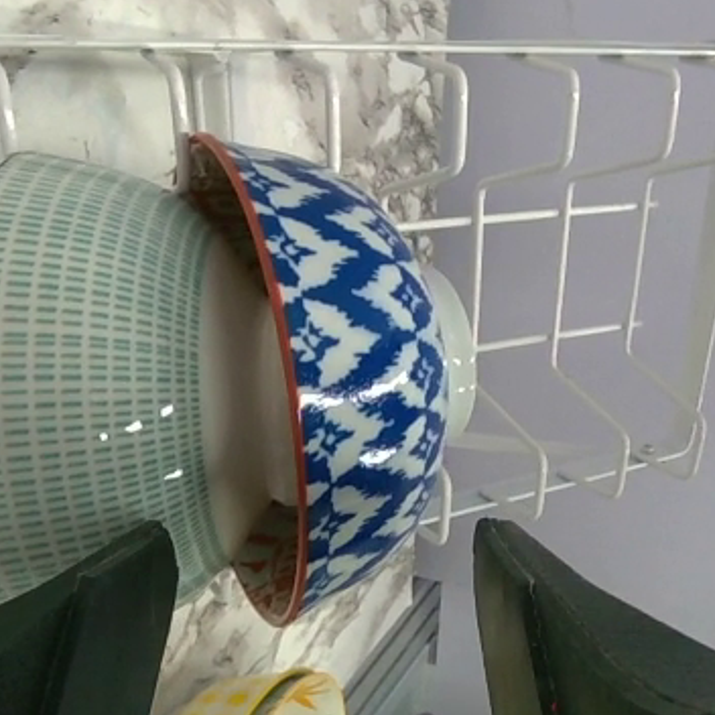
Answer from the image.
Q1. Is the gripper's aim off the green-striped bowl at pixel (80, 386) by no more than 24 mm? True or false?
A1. false

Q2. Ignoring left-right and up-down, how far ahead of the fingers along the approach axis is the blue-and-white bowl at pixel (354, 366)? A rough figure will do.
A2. The blue-and-white bowl at pixel (354, 366): 2 cm.

